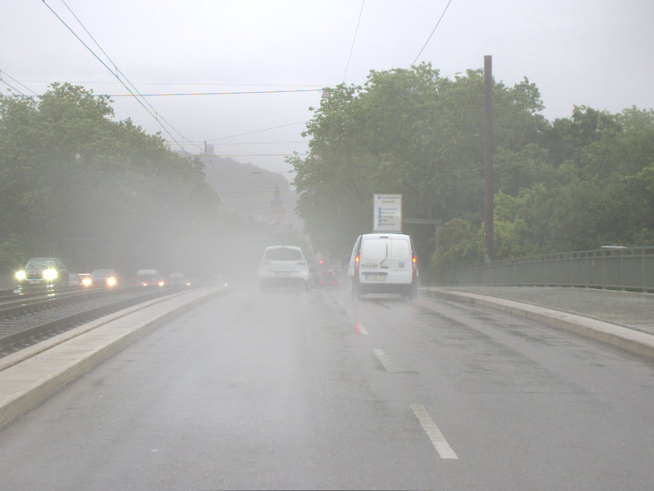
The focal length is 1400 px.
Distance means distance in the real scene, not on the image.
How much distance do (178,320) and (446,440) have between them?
45.1 ft

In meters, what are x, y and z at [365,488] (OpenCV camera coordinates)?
(0.23, 1.44, 8.37)

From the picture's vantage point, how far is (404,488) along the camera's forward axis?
846 centimetres

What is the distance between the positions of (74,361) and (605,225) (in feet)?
206

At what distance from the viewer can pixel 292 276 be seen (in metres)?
48.1

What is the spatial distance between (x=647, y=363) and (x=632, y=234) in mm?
61528

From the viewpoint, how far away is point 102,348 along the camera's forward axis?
52.9 ft

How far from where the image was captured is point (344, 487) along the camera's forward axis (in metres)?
8.42

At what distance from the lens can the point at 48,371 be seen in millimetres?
13484

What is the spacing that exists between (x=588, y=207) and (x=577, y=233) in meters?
1.82

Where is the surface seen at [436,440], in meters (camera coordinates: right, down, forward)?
(0.80, 1.42, 10.30)

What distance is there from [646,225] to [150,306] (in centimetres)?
5538

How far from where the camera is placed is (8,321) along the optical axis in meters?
23.6

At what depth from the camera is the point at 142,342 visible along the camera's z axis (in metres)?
18.6

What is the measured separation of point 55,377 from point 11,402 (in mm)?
1958

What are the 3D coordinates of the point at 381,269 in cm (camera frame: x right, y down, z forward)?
(141, 62, 3631)

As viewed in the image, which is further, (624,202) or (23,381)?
(624,202)

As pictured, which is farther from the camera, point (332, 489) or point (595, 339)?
point (595, 339)

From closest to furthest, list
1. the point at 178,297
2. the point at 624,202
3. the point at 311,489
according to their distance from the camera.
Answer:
the point at 311,489, the point at 178,297, the point at 624,202

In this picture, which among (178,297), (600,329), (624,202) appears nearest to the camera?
(600,329)

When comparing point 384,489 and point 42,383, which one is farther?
point 42,383

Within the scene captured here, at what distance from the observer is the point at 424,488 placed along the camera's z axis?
28.0 ft

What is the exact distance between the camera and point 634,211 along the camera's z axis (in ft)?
246
